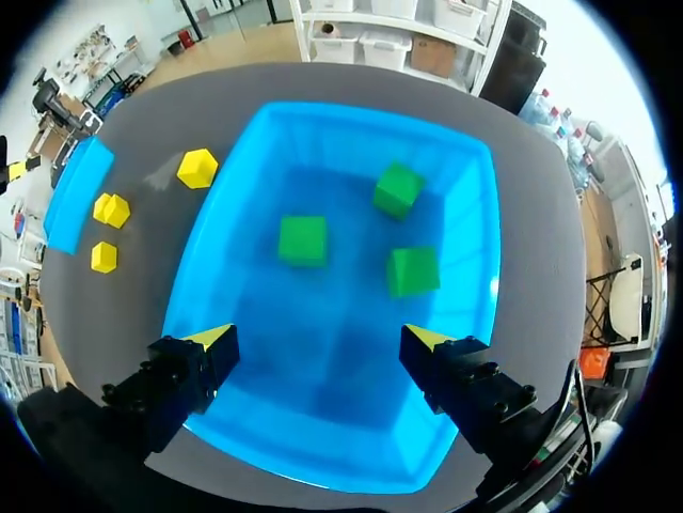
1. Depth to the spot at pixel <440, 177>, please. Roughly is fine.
It's about 6 inches away.
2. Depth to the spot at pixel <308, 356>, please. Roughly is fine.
It's about 6 inches away.
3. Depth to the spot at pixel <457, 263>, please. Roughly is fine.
It's about 5 inches away.
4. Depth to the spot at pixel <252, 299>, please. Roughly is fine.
It's about 7 inches away.
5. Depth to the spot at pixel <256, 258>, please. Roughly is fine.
It's about 7 inches away.
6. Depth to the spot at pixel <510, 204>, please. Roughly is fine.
It's about 7 inches away.
